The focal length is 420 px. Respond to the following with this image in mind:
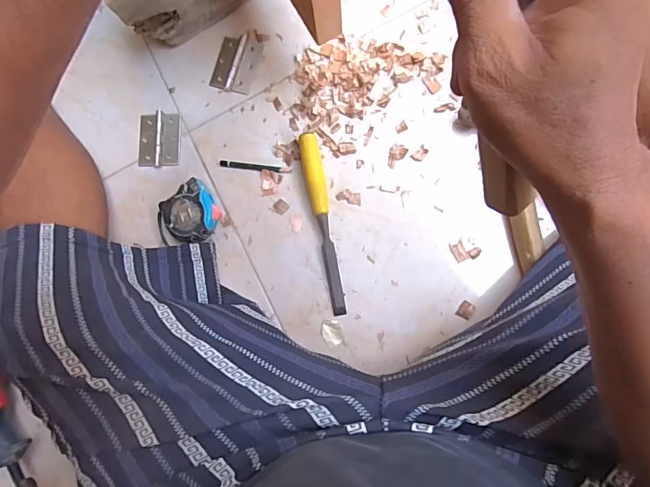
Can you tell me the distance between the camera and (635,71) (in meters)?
0.171

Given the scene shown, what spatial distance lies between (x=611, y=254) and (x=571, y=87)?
83mm

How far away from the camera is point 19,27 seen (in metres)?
0.158

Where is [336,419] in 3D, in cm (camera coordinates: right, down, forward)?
(1.0, 16.0, 38.3)

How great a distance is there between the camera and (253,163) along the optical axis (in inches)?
22.56

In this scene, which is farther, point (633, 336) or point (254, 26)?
point (254, 26)

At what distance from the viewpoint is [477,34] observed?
0.176 m

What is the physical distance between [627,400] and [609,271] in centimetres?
8.2

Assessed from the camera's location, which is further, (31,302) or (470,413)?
(31,302)

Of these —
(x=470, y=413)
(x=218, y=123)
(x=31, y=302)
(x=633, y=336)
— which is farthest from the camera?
(x=218, y=123)

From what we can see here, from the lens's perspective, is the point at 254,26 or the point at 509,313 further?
the point at 254,26

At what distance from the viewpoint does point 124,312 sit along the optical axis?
0.435m

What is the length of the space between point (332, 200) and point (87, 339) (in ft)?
1.049

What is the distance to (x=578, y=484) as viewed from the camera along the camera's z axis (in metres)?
0.326

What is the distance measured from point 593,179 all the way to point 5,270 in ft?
1.671

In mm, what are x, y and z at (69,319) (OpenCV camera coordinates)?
(-248, 74, 412)

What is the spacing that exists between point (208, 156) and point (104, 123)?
6.75 inches

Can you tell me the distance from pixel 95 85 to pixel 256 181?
29.2cm

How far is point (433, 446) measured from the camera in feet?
1.007

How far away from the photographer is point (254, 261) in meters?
0.563

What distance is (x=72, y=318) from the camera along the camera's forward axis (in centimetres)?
41.4

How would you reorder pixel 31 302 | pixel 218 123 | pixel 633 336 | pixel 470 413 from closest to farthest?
pixel 633 336, pixel 470 413, pixel 31 302, pixel 218 123

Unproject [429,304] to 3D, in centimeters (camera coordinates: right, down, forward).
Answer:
(13.1, 7.7, 52.8)
